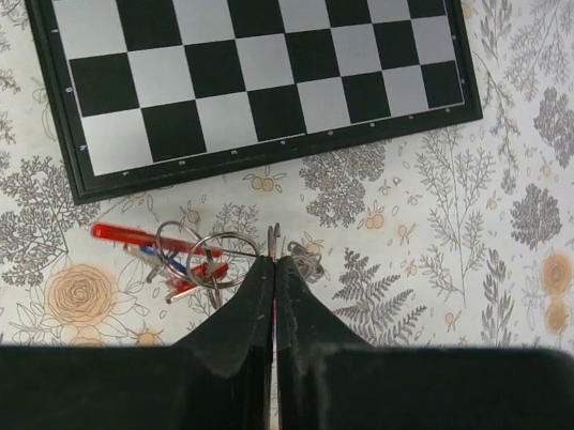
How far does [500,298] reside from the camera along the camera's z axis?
417 millimetres

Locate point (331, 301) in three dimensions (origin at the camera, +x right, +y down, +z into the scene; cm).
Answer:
(3.4, 6.6, 35.8)

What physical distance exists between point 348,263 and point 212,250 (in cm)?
10.8

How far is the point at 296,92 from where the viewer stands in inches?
12.81

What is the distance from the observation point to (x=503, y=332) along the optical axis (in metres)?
0.418

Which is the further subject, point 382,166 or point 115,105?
point 382,166

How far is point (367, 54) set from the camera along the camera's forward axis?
0.345m

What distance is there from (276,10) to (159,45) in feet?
0.284

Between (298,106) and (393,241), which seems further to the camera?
(393,241)

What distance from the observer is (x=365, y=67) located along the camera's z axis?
0.345 m

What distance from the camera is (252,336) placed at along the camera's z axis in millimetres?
84

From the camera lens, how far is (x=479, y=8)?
0.408 meters

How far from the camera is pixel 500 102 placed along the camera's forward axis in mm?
417

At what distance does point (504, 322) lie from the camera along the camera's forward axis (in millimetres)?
418

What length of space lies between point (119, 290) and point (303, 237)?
0.445ft

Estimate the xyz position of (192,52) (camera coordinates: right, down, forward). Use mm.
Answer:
(-62, -106, 300)

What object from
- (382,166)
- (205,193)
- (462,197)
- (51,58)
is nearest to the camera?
(51,58)

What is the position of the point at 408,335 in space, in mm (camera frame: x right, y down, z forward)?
(99, 99, 383)

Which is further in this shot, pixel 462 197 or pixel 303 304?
pixel 462 197

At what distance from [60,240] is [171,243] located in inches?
2.76

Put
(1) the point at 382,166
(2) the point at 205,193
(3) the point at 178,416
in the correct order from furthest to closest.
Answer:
1. (1) the point at 382,166
2. (2) the point at 205,193
3. (3) the point at 178,416

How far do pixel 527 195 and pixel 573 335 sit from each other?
146 mm

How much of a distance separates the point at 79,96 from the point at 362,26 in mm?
206
